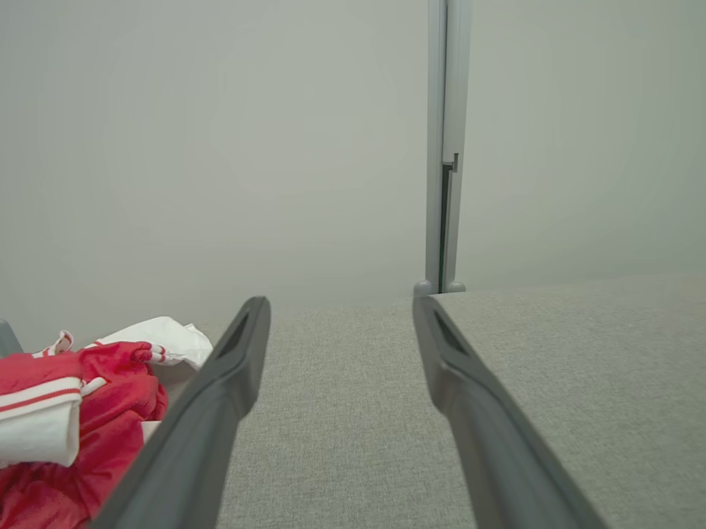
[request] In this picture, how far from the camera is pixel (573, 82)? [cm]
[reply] roughly 61.9 cm
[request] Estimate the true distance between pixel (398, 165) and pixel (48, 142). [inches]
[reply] roughly 25.0 in
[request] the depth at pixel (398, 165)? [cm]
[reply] roughly 67.9 cm
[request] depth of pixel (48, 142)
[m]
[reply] roughly 0.630 m
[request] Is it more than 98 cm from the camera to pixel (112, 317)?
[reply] no
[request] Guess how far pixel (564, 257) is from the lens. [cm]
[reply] roughly 74.0 cm
